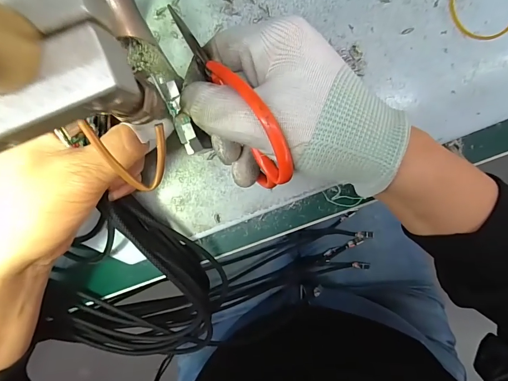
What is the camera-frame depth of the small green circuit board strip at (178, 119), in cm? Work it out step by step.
Edges: (160, 76), (197, 152)
True span parallel to the image plane ≈ 4.9 cm
Span in pixels = √((197 - 160)² + (152 - 76)²) = 85 px
Focal length ≈ 340 px
Depth = focal length · true span / span in pixels = 340 · 4.9 / 85 = 19.6 cm
